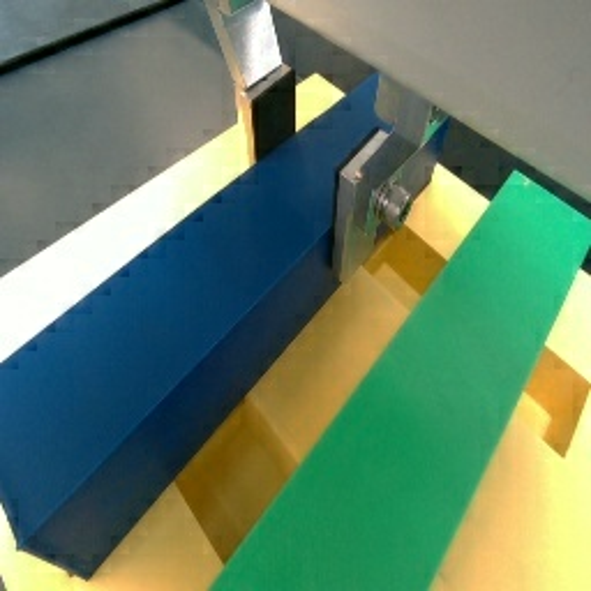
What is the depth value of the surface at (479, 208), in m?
0.189
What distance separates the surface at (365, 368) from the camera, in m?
0.141
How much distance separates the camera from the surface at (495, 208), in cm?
14.8
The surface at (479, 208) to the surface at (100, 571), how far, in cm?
20.1
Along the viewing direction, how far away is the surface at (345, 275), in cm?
13.3
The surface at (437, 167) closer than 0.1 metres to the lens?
No.
